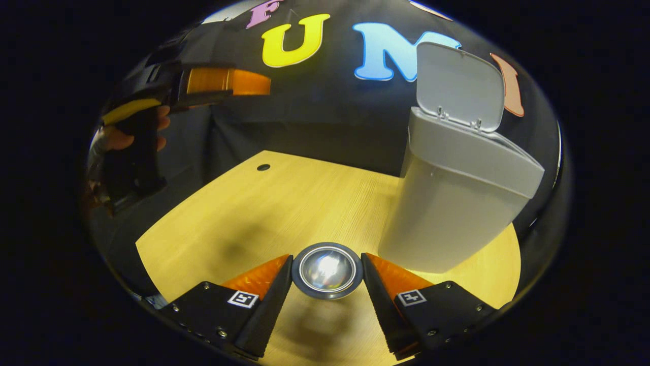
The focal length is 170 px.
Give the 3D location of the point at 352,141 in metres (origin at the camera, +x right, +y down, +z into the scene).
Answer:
(0.086, -0.178, 0.520)

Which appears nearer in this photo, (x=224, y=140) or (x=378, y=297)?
(x=378, y=297)

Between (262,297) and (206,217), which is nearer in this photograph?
(262,297)

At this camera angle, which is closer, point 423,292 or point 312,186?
point 423,292

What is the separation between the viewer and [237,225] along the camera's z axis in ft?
1.19

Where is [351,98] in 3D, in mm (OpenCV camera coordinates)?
(75, -308, 420)

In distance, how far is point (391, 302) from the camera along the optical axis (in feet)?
0.21

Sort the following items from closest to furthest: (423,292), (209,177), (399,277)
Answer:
1. (423,292)
2. (399,277)
3. (209,177)

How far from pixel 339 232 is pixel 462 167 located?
291 millimetres

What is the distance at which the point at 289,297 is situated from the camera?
0.22 meters

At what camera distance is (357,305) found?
20.7 cm

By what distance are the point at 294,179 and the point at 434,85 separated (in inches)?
19.41

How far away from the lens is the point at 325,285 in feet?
0.34

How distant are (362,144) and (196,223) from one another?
0.60m

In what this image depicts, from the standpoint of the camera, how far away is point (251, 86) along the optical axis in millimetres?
114

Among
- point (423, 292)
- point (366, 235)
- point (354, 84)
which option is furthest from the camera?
point (354, 84)

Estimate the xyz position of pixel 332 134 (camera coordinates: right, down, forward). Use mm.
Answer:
(20, -207, 534)

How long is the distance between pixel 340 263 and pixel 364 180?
0.43 meters

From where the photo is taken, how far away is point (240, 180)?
528 millimetres

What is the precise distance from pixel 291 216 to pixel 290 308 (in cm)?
25.1

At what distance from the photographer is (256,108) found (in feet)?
1.80

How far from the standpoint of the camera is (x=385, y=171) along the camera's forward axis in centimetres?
54.5

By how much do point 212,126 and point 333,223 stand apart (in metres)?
0.77
